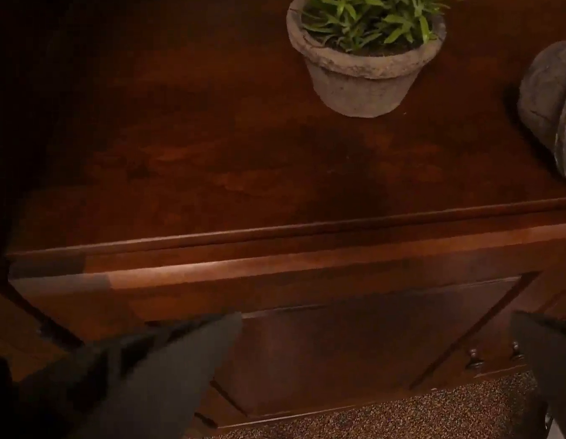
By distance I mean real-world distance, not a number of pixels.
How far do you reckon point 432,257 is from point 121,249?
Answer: roughly 17.9 cm
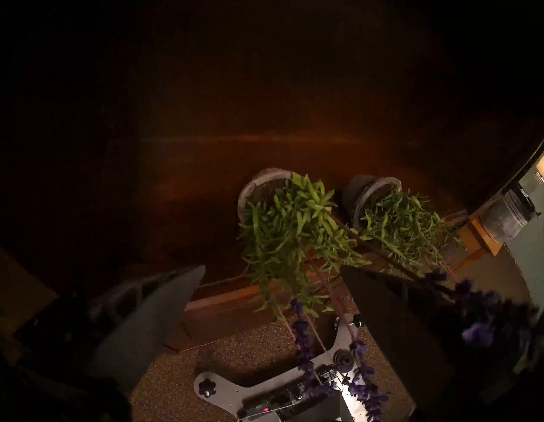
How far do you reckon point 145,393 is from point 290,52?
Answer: roughly 111.9 cm
